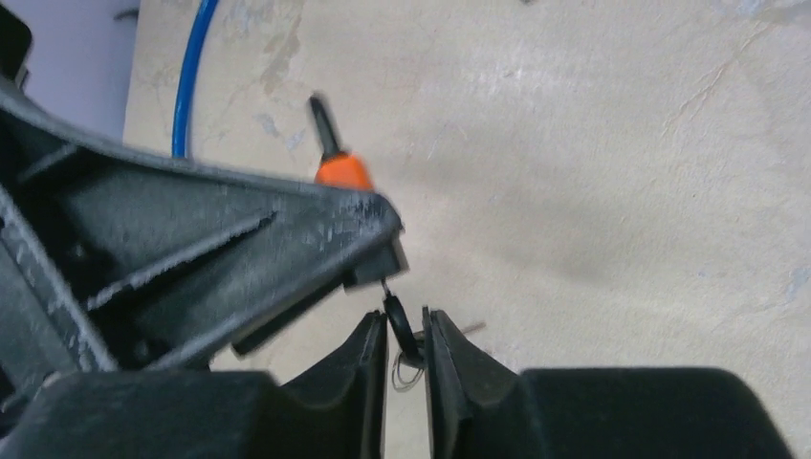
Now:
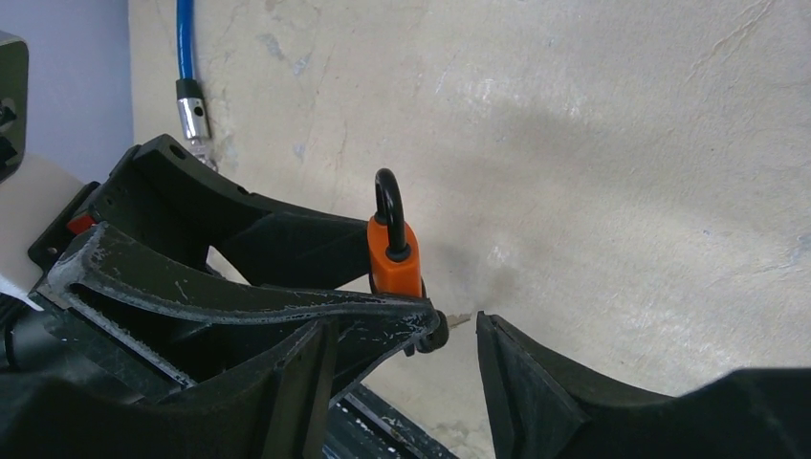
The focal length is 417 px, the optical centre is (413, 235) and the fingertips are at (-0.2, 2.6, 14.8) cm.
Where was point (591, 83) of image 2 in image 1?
[575, 143]
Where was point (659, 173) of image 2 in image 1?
[648, 220]
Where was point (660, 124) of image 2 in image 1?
[642, 176]
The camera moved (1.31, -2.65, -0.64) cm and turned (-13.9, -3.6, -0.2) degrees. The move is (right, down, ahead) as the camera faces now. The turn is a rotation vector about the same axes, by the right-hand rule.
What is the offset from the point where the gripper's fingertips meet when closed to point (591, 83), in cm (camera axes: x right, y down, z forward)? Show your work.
Same point in image 1: (575, 143)
Lens distortion: small
With the camera's turn undone = (575, 143) rotated by (13.9, 3.6, 0.2) degrees = (623, 25)
Disparity in y = 25 - 83 = -58 px
Pixels from centre = 25 - 235 = -210 px
Depth = (focal length * move down - pixels from centre * move ahead) / disparity = (417 * (-2.65) - (-210) * (-0.64)) / (-58) = (-1105.05 - 134.4) / (-58) = -1239.45 / (-58) = 21.4 cm
Right of the camera ≈ 9.3 cm
Down from the camera ≈ -7.9 cm
Offset = (right, down, depth) - fingertips = (9.3, -7.9, 21.4) - (-0.2, 2.6, 14.8) = (9.5, -10.5, 6.6) cm
Would closing now pinch that exact spot? no
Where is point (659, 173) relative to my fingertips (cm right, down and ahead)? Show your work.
Same point in image 1: (648, 220)
Lens distortion: small
With the camera's turn undone = (648, 220) rotated by (13.9, 3.6, 0.2) degrees = (695, 114)
Disparity in y = 114 - 173 = -59 px
Pixels from centre = 114 - 235 = -121 px
Depth = (focal length * move down - pixels from centre * move ahead) / disparity = (417 * (-2.65) - (-121) * (-0.64)) / (-59) = (-1105.05 - 77.44) / (-59) = -1182.49 / (-59) = 20.0 cm
Right of the camera ≈ 12.0 cm
Down from the camera ≈ -3.0 cm
Offset = (right, down, depth) - fingertips = (12.0, -3.0, 20.0) - (-0.2, 2.6, 14.8) = (12.2, -5.6, 5.2) cm
Would closing now pinch that exact spot? no
